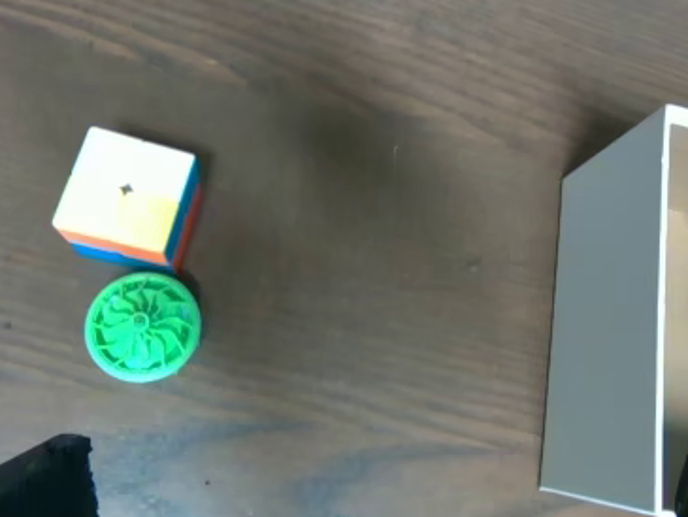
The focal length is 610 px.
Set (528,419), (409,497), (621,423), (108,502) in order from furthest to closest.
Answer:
1. (528,419)
2. (409,497)
3. (108,502)
4. (621,423)

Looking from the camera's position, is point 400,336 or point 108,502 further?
point 400,336

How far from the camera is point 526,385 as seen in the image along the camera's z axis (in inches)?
13.48

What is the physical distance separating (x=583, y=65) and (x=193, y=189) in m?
0.273

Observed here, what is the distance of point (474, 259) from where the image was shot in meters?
0.356

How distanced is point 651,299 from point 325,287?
0.163m

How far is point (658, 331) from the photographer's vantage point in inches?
9.96

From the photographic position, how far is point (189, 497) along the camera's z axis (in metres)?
0.301

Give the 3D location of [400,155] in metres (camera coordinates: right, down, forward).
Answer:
(0.034, -0.061, 0.364)

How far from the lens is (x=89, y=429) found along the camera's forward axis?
0.987 feet

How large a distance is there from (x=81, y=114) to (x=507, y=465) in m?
0.300

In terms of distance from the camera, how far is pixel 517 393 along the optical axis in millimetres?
341

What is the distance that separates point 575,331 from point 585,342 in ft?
0.040

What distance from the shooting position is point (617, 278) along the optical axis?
0.291 m

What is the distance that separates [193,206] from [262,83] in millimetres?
92

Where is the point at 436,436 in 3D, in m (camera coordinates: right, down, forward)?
(0.050, 0.095, 0.327)

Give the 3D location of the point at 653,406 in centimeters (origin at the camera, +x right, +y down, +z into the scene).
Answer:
(12.7, 6.1, 24.5)

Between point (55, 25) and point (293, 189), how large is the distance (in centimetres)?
16.1

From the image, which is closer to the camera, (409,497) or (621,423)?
(621,423)

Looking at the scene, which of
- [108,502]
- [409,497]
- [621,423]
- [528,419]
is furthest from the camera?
[528,419]

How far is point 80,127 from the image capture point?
0.336 metres

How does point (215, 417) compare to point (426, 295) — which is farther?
point (426, 295)

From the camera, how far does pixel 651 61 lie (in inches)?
16.35
